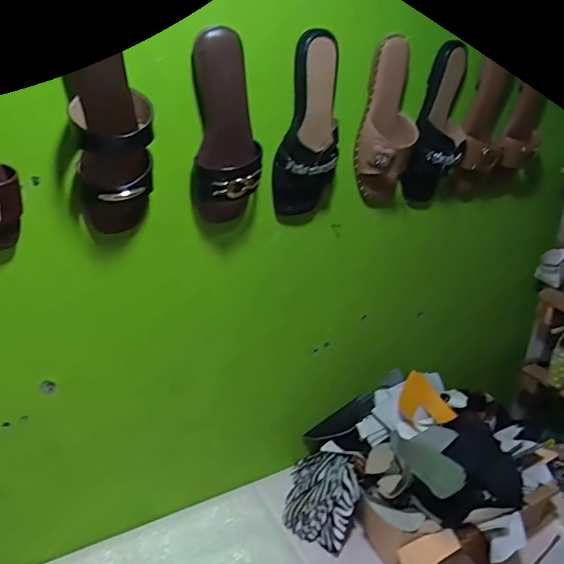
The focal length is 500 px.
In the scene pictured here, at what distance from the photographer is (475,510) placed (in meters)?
0.793

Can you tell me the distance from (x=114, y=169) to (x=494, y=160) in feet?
2.026

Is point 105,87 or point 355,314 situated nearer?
point 105,87

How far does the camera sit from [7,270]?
0.630 metres

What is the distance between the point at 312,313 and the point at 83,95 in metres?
0.789

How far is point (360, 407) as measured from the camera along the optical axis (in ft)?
3.274

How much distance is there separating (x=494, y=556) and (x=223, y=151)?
2.408 ft

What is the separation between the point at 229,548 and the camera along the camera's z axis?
870 mm

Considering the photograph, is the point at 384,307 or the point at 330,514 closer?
the point at 330,514

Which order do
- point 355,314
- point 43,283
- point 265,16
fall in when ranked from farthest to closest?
point 355,314 > point 265,16 > point 43,283

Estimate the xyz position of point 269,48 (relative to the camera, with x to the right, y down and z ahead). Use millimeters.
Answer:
(-19, -357, 769)

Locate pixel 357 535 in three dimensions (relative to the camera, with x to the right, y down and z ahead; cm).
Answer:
(13.4, 44.9, 89.3)

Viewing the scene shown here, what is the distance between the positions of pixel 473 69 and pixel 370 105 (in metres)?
0.166

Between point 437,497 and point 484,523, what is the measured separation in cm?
7.7

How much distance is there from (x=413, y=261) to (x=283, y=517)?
70.2cm

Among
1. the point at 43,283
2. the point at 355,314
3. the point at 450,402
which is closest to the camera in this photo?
the point at 43,283

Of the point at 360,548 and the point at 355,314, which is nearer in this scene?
the point at 360,548

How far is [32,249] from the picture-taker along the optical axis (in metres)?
0.629

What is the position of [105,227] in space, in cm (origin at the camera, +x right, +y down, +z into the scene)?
(-22.9, -7.0, 65.4)

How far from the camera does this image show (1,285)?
0.638 meters

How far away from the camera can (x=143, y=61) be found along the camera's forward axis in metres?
0.621

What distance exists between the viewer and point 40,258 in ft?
2.089

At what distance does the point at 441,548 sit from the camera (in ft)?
2.490
